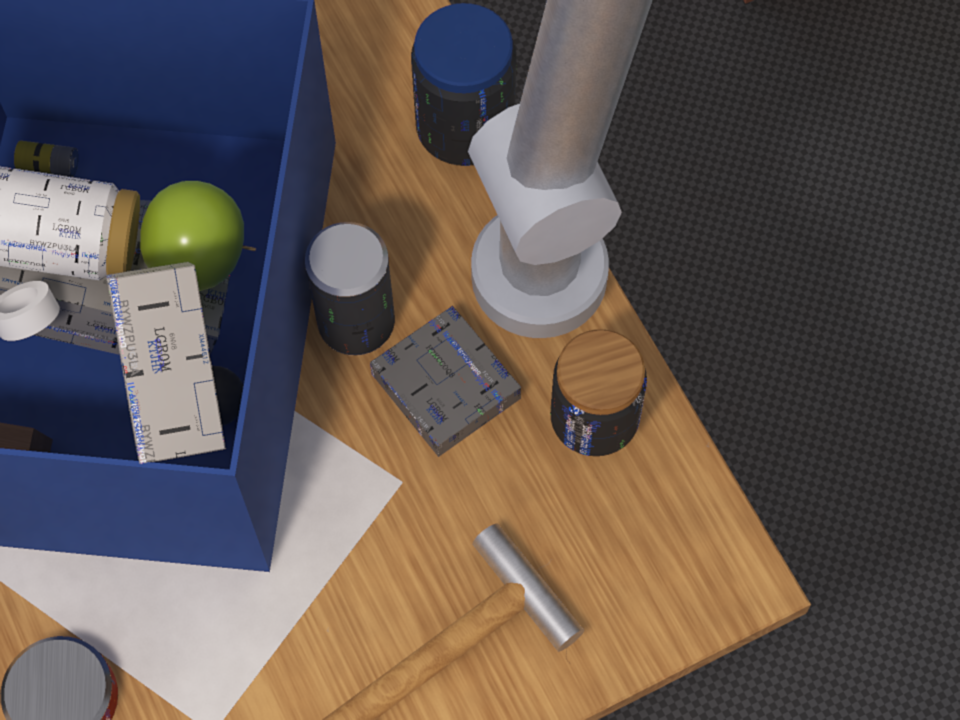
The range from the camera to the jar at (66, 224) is 1.36 metres.
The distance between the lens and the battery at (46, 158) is 1.60 metres.
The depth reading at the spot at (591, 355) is 1.44 metres.
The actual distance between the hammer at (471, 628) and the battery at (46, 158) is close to 0.56 metres.
